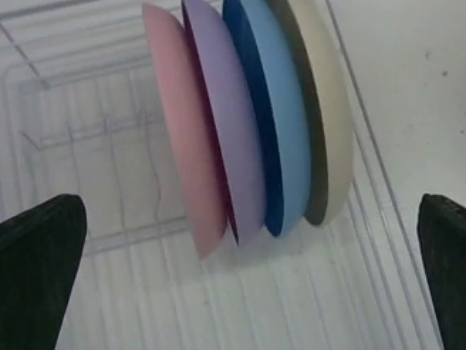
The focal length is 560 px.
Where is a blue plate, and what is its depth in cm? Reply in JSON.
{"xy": [259, 40], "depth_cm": 34.9}
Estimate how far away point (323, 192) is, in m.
0.37
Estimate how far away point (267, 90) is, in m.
0.34
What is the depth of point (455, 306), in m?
0.12
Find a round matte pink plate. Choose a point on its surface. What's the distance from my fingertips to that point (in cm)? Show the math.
Where the fingertips would meet: at (249, 205), depth: about 14.9 cm
Round matte pink plate: at (183, 97), depth: about 34.2 cm
Ahead = object depth - fingertip depth = 34.2 - 14.9 = 19.3 cm
Right of the fingertips: about -4.8 cm
Down from the fingertips: about -4.5 cm
Distance = sqrt(ahead^2 + right^2 + down^2) = sqrt(19.3^2 + (-4.8)^2 + (-4.5)^2) = 20.4 cm
